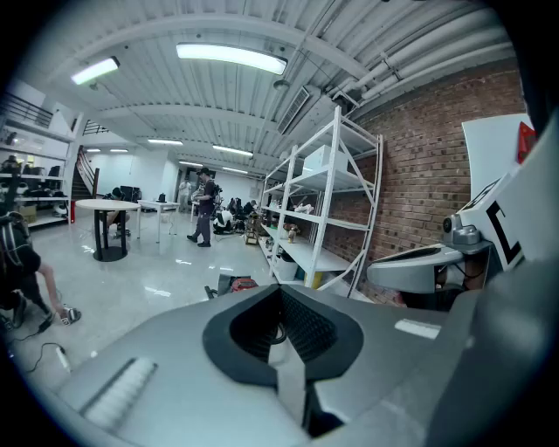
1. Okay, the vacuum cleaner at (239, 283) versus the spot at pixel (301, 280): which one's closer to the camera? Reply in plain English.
The nearer one is the vacuum cleaner at (239, 283).
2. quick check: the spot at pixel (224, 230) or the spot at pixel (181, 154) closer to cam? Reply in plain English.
Closer: the spot at pixel (224, 230)
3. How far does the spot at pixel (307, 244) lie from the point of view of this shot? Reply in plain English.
Close to 1.88 meters.
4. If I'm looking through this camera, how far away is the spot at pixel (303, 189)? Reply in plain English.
Its depth is about 2.24 meters.
